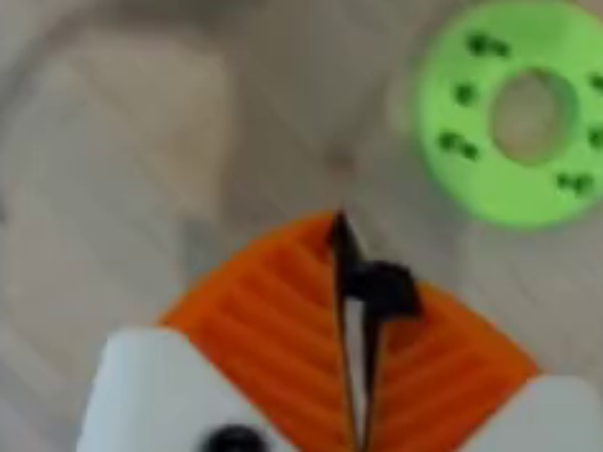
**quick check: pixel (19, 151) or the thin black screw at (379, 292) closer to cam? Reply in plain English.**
Of the thin black screw at (379, 292) and pixel (19, 151), the one nearer the lens is the thin black screw at (379, 292).

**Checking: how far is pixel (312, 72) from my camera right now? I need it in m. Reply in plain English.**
In camera coordinates, pixel (312, 72) has a depth of 0.361m.

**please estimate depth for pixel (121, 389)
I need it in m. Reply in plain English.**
From the viewpoint of this photo, pixel (121, 389) is 0.152m away.

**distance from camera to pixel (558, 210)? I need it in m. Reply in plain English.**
The z-distance from the camera to pixel (558, 210) is 0.364m.

